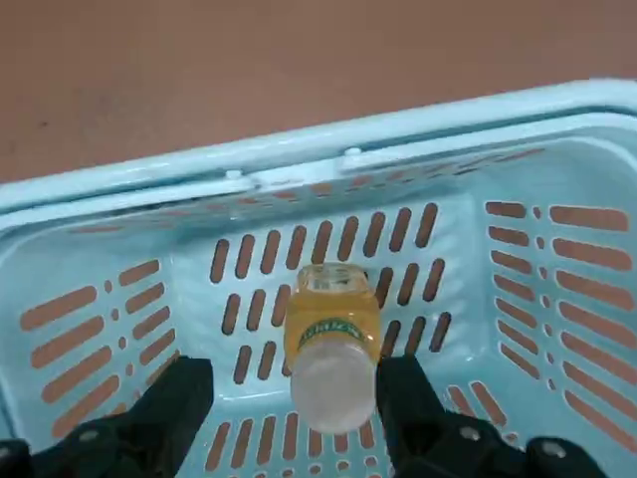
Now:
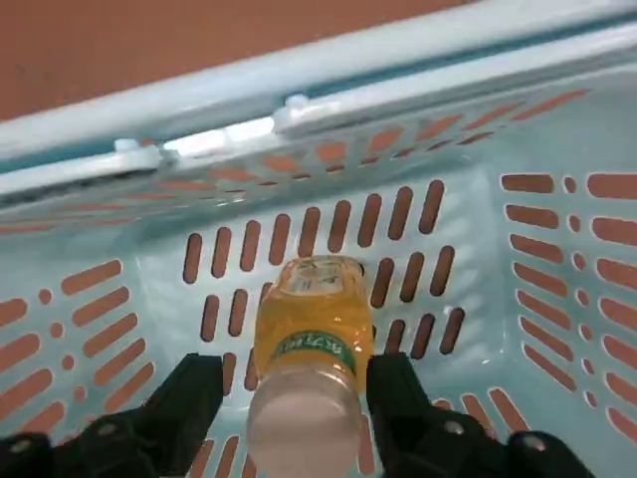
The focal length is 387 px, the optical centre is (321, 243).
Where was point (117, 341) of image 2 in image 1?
[155, 329]
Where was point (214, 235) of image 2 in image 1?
[239, 241]
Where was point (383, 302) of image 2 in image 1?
[383, 304]
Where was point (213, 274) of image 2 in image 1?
[236, 275]
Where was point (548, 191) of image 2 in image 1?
[521, 217]
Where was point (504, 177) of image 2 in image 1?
[487, 203]
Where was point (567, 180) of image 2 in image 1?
[535, 209]
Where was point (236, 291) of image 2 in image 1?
[255, 291]
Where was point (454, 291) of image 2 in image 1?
[443, 297]
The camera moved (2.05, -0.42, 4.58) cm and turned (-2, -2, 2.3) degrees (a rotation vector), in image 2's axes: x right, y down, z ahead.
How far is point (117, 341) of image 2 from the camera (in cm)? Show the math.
In image 1: (155, 329)
Lens distortion: small
With the camera's turn undone = (155, 329) rotated by (2, 2, -2.3) degrees = (175, 320)
Disparity in x = 175 - 117 = 58 px
Pixels from centre = 175 - 321 = -146 px
Depth = (focal length * move right - pixels from centre * move ahead) / disparity = (387 * 2.05 - (-146) * 4.58) / 58 = (793.35 - (-668.68)) / 58 = 1462.03 / 58 = 25.2 cm
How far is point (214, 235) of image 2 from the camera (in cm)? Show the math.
In image 1: (239, 241)
Lens distortion: small
With the camera's turn undone = (239, 241) rotated by (2, 2, -2.3) degrees = (253, 231)
Disparity in x = 253 - 214 = 39 px
Pixels from centre = 253 - 321 = -68 px
Depth = (focal length * move right - pixels from centre * move ahead) / disparity = (387 * 2.05 - (-68) * 4.58) / 39 = (793.35 - (-311.44)) / 39 = 1104.79 / 39 = 28.3 cm
